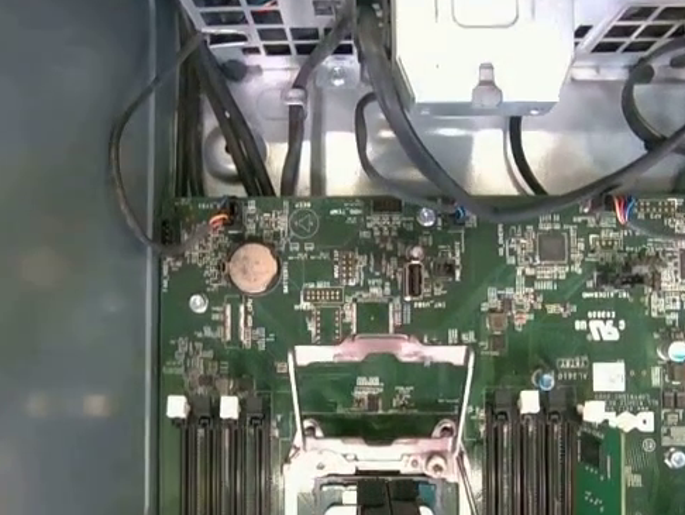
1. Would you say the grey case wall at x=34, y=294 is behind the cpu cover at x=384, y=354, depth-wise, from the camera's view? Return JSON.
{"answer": false}
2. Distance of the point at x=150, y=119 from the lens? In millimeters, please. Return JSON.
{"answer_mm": 230}
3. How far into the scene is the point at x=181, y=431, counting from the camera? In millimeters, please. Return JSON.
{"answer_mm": 226}
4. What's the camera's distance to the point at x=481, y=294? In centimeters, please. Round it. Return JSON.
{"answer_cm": 23}
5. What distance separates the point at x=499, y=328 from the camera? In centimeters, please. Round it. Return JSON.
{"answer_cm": 22}
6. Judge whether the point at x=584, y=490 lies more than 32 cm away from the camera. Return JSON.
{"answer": false}
